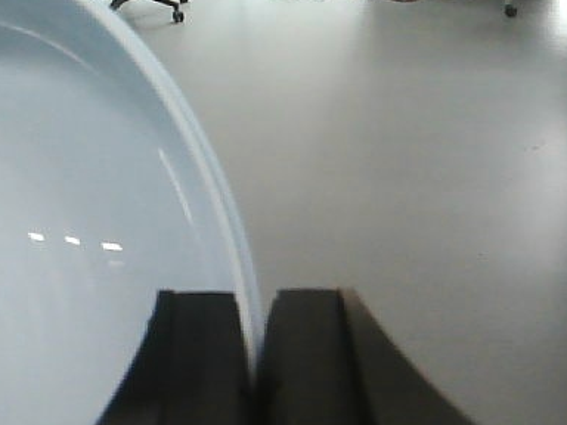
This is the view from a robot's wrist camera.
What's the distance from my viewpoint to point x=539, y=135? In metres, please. 2.373 metres
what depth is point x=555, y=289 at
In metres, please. 1.714 metres
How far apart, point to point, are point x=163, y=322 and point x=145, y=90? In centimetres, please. 5.3 centimetres
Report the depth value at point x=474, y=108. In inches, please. 101.4 inches
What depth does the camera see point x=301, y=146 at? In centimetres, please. 239.5 centimetres
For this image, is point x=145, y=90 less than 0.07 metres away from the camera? No
